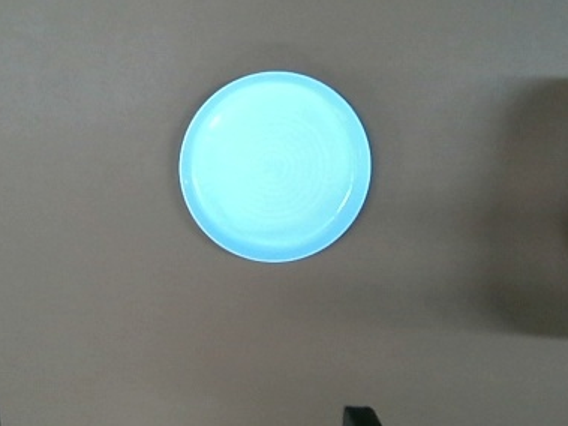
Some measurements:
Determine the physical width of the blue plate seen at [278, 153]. 186 mm
